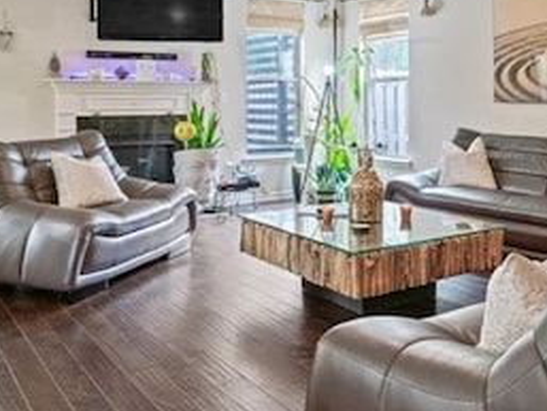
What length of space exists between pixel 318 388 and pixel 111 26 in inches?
204

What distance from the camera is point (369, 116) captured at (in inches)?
292

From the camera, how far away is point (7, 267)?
13.3ft

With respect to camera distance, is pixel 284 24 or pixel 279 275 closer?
pixel 279 275

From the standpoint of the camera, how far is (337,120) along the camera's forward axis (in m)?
7.60

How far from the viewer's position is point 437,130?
21.4 feet

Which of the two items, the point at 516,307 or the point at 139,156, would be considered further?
the point at 139,156

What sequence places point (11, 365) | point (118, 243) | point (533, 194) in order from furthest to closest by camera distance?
point (533, 194) > point (118, 243) > point (11, 365)

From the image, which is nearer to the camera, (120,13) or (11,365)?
(11,365)

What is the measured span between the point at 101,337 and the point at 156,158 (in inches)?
140

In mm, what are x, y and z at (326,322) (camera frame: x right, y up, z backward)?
(282, -595, -3608)

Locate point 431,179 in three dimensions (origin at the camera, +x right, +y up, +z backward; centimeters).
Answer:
(129, 22, -544)

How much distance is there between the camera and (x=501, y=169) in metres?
5.39

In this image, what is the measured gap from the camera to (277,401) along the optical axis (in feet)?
9.01

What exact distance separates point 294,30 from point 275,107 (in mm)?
909

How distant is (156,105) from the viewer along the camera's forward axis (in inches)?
262

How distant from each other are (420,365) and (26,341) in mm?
2360

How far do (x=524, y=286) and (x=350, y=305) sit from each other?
6.92 feet

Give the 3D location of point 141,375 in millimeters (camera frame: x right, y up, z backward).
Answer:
(-558, -707, -2986)

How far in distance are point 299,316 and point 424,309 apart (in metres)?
0.69

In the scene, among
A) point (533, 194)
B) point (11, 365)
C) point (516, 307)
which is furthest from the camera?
point (533, 194)

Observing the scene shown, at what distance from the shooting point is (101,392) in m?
2.83

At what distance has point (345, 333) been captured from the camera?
73.6 inches
